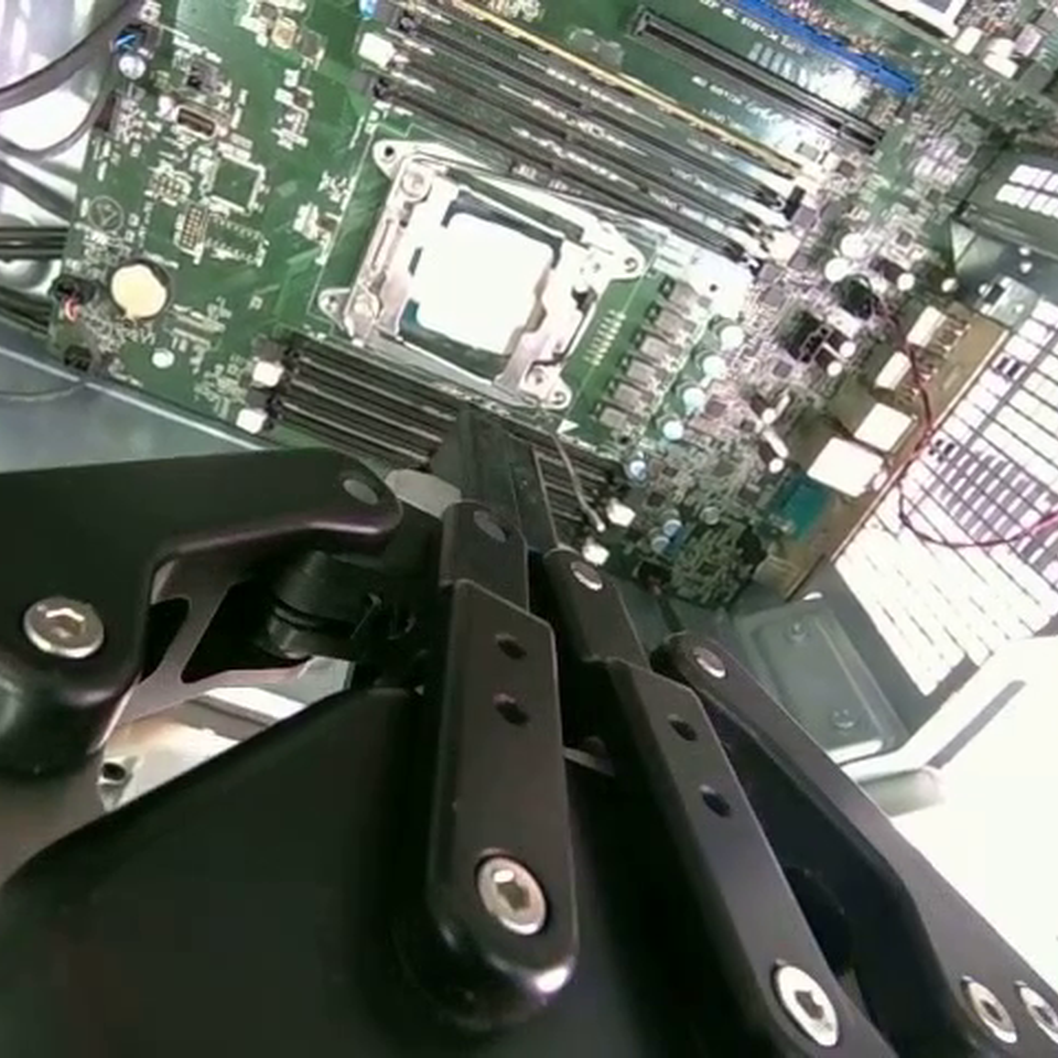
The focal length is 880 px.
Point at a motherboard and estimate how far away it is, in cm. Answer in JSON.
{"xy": [638, 230], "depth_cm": 30.8}
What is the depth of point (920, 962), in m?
0.083
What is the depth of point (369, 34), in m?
0.267
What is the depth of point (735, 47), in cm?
27.7
